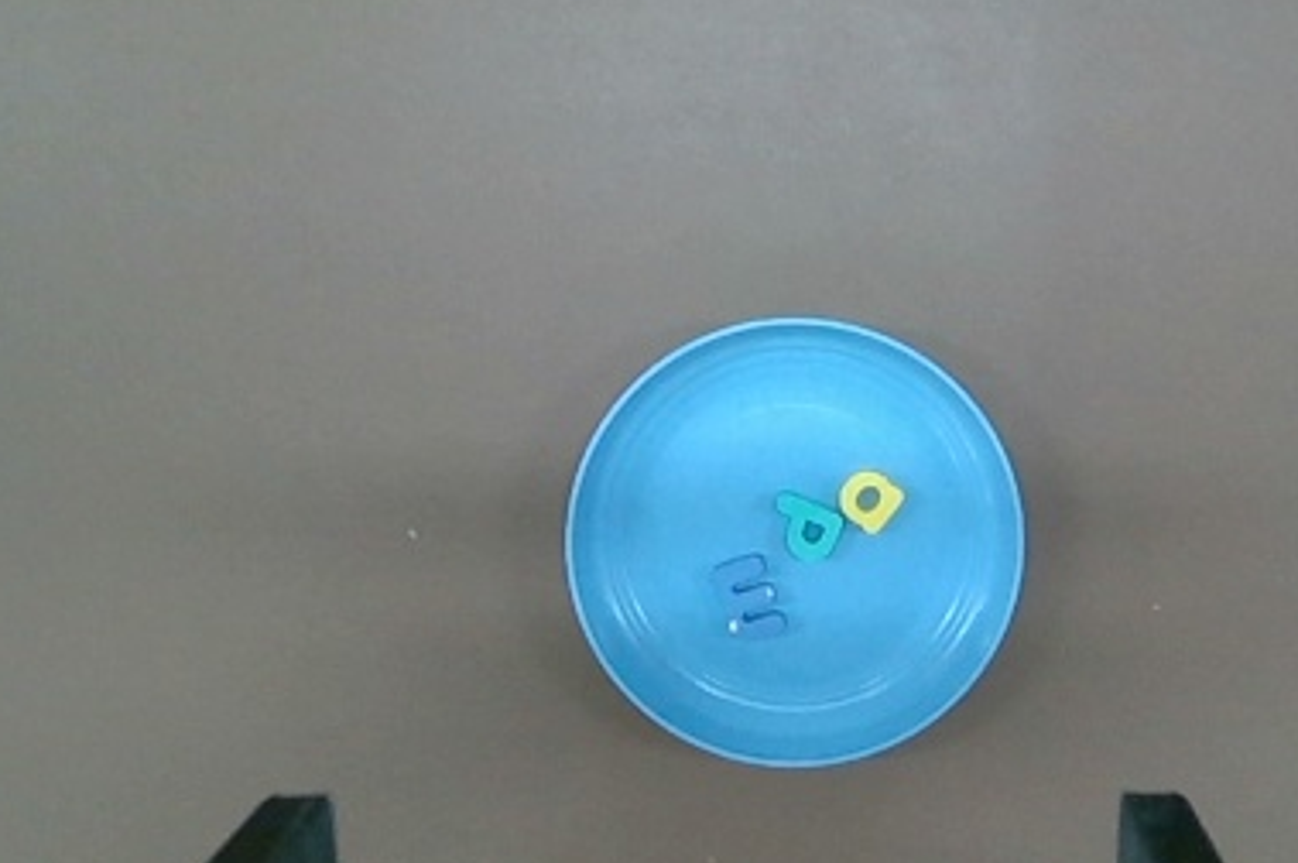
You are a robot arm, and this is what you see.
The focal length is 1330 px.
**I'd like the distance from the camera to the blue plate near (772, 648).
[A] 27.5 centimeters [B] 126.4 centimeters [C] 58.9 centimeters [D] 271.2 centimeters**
C

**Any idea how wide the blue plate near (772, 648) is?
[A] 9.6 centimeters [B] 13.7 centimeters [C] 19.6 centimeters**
C

